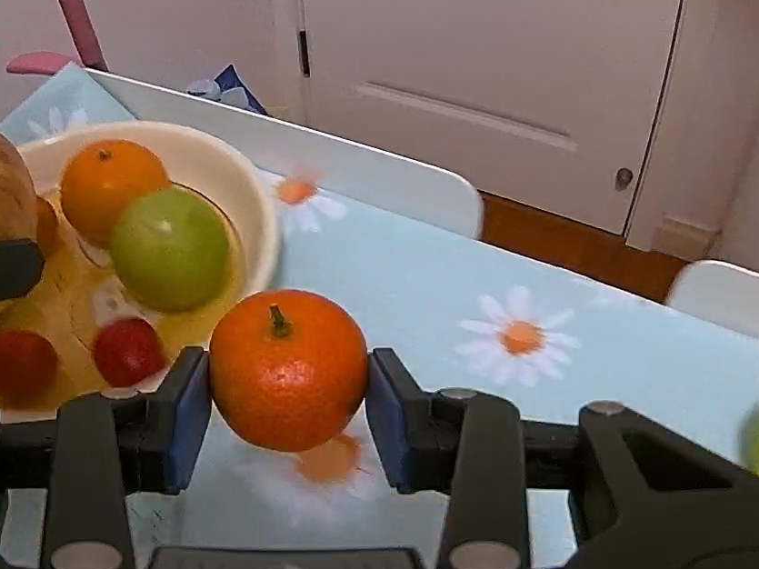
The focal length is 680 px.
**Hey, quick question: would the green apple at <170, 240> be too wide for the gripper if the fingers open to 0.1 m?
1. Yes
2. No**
2

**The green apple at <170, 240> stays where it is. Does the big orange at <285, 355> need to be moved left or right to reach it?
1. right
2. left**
2

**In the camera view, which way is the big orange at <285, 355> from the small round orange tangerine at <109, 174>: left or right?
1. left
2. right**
2

